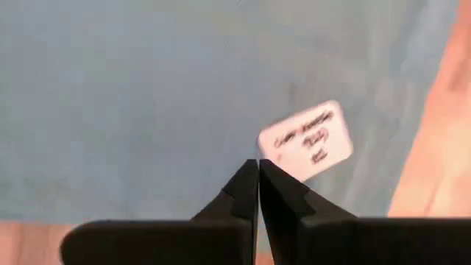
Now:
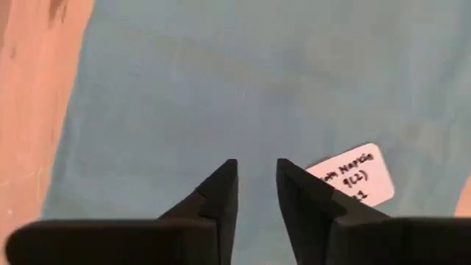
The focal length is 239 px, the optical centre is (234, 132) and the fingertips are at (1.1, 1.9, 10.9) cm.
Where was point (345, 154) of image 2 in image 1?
[308, 111]
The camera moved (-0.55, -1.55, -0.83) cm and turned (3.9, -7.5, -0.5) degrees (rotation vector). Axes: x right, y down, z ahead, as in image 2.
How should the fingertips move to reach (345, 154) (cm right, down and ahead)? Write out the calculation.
Match in image 1: (308, 111)
Lens distortion: small
Without the rotation = (308, 111) rotated by (-3.9, 7.5, 0.5) degrees = (344, 128)
Shift in y = 128 - 154 = -26 px
Pixels from centre = 128 - 132 = -4 px
Depth = (focal length × move down - pixels from centre × move ahead) / shift = (239 × (-1.55) - (-4) × (-0.83)) / (-26) = (-370.45 - 3.32) / (-26) = -373.77 / (-26) = 14.4 cm
Right of the camera = (x - centre x) × depth / focal length = (345 - 234) × 14.4 / 239 = 6.7 cm
Down from the camera = (y - centre y) × depth / focal length = (154 - 132) × 14.4 / 239 = 1.3 cm
Offset = (right, down, depth) - fingertips = (6.7, 1.3, 14.4) - (1.1, 1.9, 10.9) = (5.6, -0.6, 3.5) cm
Would the fingertips close on that exact spot? no
